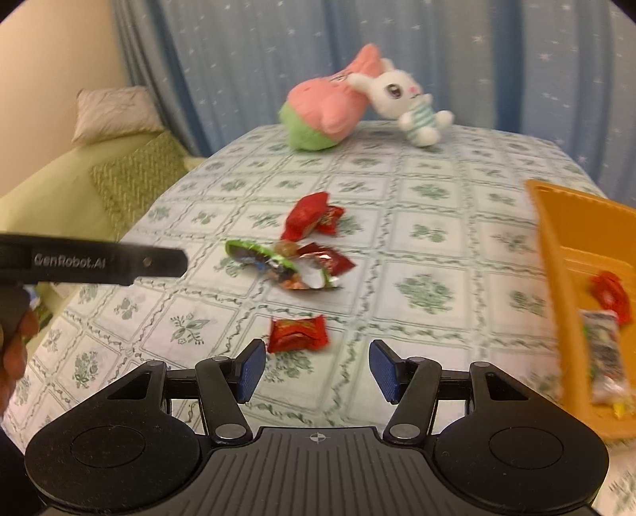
Question: For the floral tablecloth at (x=421, y=289) and the spot at (x=394, y=108), which is farther from the camera? Reply in plain English.
Answer: From the camera's viewpoint, the farther of the floral tablecloth at (x=421, y=289) and the spot at (x=394, y=108) is the spot at (x=394, y=108).

Question: Work out how far the spot at (x=165, y=327) is from the camera's viewpoint. Reply in plain English.
Answer: Along the camera's viewing axis, the spot at (x=165, y=327) is 263 millimeters out.

Question: What is the depth separation between the spot at (x=372, y=441) and the spot at (x=322, y=26), the farther of the two? Reply in plain English.
Answer: The range offset of the spot at (x=322, y=26) beyond the spot at (x=372, y=441) is 603 millimeters.

